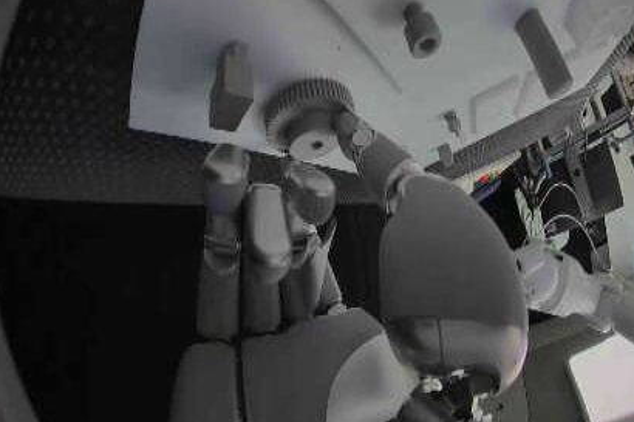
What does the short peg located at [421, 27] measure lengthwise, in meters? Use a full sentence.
The longest visible dimension of the short peg located at [421, 27] is 0.018 meters.
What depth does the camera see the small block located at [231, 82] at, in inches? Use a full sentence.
In this image, the depth of the small block located at [231, 82] is roughly 2.6 inches.
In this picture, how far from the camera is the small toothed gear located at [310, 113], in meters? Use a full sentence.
The camera sees the small toothed gear located at [310, 113] at a depth of 0.116 meters.
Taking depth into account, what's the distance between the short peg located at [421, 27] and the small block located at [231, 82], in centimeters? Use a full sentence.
Going straight from the short peg located at [421, 27] to the small block located at [231, 82] covers 7.0 centimeters.
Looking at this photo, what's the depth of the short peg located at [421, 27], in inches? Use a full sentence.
From the viewpoint of this photo, the short peg located at [421, 27] is 2.4 inches away.
